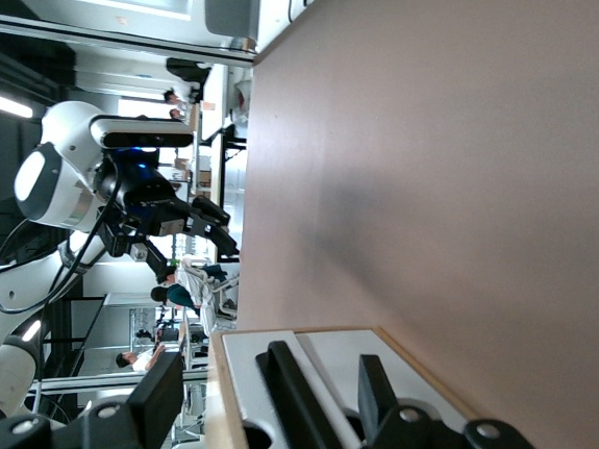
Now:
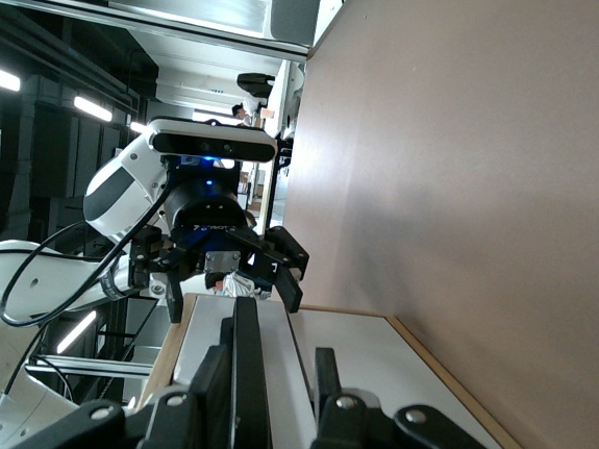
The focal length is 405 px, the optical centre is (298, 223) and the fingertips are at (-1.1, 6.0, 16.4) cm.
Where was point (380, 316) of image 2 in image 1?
[367, 328]
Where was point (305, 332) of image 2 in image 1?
[316, 352]
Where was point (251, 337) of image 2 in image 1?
[293, 369]
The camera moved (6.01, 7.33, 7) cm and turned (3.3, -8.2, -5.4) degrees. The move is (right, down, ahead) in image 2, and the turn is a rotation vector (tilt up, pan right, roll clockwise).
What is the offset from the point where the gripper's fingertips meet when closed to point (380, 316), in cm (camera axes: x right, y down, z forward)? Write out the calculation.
Match in image 1: (367, 328)
Lens distortion: small
Without the rotation = (367, 328) rotated by (-3.3, 8.2, 5.4) degrees = (418, 367)
Disparity in y = 367 - 316 = 51 px
Pixels from centre = 367 - 223 = 144 px
Depth = (focal length * move down - pixels from centre * move ahead) / disparity = (405 * 7.33 - 144 * 7) / 51 = (2968.65 - 1008) / 51 = 1960.65 / 51 = 38.4 cm
Right of the camera = (x - centre x) * depth / focal length = (380 - 298) * 38.4 / 405 = 7.8 cm
Down from the camera = (y - centre y) * depth / focal length = (316 - 223) * 38.4 / 405 = 8.8 cm
From the fingertips = (right, down, depth) - fingertips = (7.8, 8.8, 38.4) - (-1.1, 6.0, 16.4) = (8.9, 2.8, 22.0) cm
Is that point where the fingertips would close? no
